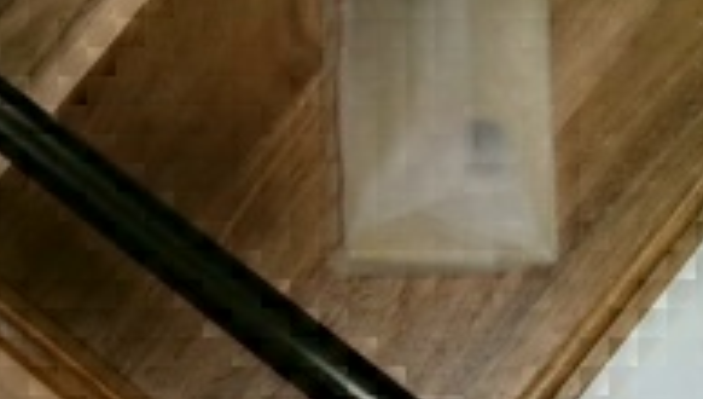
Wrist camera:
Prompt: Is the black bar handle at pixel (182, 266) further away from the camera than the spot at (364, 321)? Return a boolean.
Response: False

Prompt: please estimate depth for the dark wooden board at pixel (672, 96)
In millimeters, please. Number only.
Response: 446

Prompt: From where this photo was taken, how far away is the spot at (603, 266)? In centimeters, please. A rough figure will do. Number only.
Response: 43

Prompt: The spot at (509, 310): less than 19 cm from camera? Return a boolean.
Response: False

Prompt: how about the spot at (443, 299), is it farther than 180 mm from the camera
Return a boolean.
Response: True

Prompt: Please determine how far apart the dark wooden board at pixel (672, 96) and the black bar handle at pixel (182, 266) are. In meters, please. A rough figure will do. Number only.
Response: 0.21

